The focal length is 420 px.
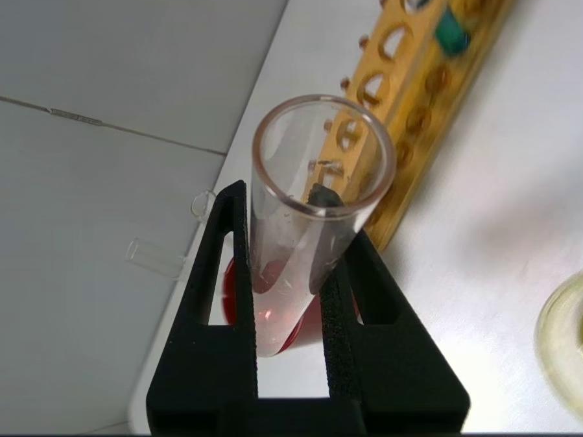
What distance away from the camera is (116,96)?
1.173ft

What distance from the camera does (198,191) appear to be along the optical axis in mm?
473

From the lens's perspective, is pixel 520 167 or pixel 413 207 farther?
pixel 413 207

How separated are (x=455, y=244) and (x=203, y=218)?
288mm

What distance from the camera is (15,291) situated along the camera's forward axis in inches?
14.85

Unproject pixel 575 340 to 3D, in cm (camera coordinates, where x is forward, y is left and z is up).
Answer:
(26.7, -16.6, -7.2)

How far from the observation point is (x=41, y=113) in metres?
0.322

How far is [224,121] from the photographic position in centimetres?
44.9

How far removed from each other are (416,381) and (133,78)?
36.4 cm

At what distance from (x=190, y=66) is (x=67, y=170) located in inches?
6.01

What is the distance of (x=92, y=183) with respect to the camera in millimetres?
381

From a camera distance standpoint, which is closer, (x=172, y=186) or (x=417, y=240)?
(x=417, y=240)

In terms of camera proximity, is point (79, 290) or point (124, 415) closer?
point (79, 290)

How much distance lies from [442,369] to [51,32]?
1.157 feet

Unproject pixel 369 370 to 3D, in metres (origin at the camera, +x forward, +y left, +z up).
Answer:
(0.074, -0.013, -0.026)

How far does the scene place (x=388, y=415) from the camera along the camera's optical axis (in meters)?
0.068

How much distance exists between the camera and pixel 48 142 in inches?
13.20

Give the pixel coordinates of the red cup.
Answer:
[232,291]
